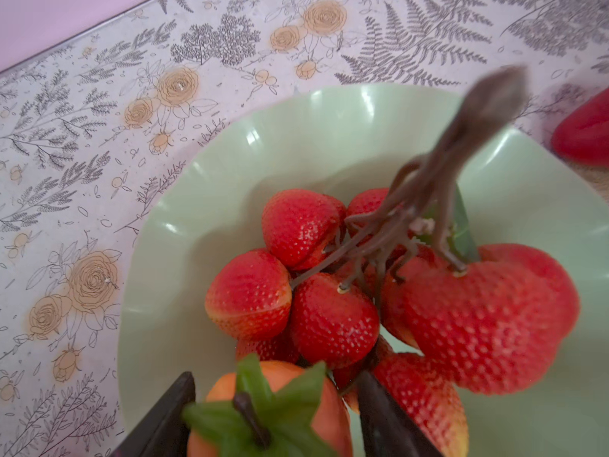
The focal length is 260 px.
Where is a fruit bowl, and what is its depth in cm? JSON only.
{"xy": [332, 141], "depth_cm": 15.5}
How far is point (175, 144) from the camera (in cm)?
21.8
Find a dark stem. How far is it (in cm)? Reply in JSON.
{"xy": [241, 400], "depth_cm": 6.5}
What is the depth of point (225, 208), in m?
0.149
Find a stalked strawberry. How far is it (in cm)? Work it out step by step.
Position in the image: (249, 292)
Edges: (224, 331), (282, 265)
Apparent size = sqrt((282 - 224)^2 + (331 - 265)^2) = 88 px
Actual size ≈ 3.5 cm
Depth = focal length * actual size / apparent size = 260 * 3.5 / 88 = 10.3 cm
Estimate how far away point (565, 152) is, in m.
0.175
